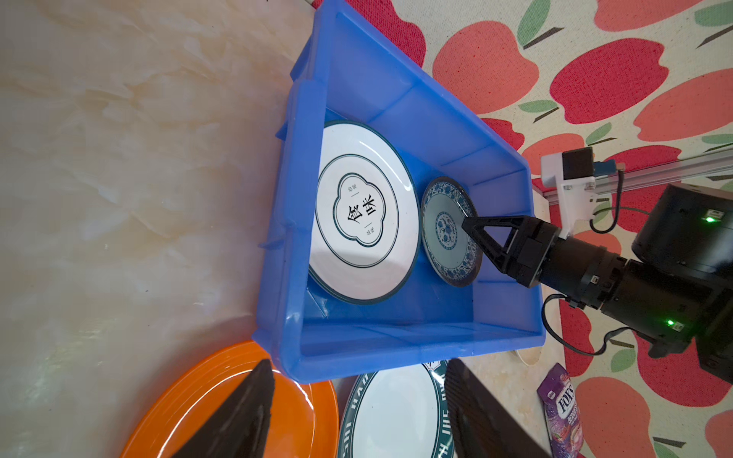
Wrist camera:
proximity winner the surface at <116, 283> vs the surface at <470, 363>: The surface at <116, 283>.
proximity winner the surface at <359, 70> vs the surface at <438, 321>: The surface at <359, 70>.
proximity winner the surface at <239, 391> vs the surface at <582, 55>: The surface at <239, 391>.
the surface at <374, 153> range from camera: 29.0 centimetres.
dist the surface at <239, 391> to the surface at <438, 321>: 31.2 centimetres.
